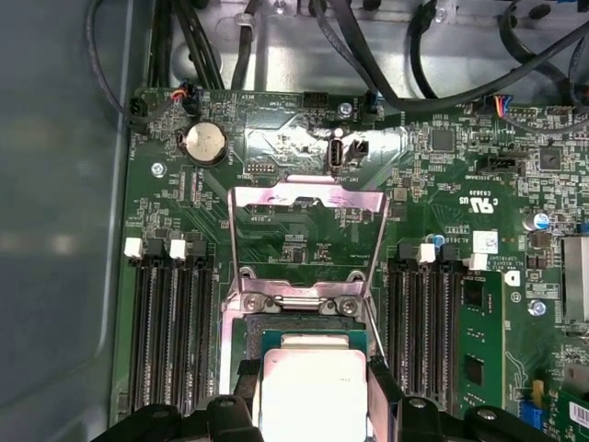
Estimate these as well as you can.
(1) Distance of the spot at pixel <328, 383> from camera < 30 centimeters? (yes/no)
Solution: Yes
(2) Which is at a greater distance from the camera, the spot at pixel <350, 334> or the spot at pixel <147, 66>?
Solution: The spot at pixel <147, 66>
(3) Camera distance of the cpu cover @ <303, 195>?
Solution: 13.9 centimeters
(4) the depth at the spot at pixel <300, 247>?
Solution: 18.4 centimeters
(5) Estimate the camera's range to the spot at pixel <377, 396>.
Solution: 12.9 centimeters
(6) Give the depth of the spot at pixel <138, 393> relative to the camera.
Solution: 17.3 centimeters
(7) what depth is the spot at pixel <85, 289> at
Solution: 15.5 centimeters
